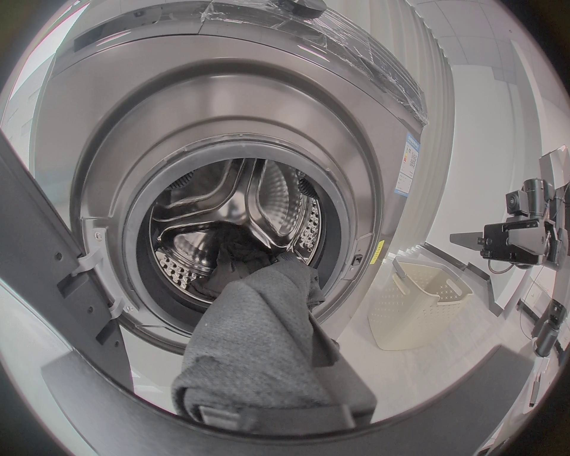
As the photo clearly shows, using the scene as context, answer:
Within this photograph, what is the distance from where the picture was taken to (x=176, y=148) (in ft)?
0.346

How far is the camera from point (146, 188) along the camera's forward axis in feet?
0.345

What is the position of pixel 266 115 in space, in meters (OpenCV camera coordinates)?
(-0.016, -0.103, 0.122)

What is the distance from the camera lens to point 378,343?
49.7 cm

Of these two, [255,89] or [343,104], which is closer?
[255,89]

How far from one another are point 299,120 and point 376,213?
18.7 cm

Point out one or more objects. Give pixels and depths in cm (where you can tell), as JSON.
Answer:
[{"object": "cloth", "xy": [261, 345]}, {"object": "basket", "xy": [416, 303], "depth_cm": 38.0}, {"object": "drum", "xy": [267, 196]}]

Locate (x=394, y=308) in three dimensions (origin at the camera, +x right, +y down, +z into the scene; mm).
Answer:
(424, 313, 472)

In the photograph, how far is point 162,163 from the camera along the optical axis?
0.342 feet

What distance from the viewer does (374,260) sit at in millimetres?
282

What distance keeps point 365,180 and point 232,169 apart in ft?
1.065

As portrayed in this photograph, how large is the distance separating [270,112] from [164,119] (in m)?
0.094

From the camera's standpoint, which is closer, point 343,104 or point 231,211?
point 343,104

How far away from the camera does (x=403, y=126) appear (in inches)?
7.01

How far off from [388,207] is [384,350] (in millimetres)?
660

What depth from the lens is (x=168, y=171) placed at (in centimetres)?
10.8

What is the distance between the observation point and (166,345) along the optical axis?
0.175 metres

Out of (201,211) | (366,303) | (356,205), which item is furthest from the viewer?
(366,303)
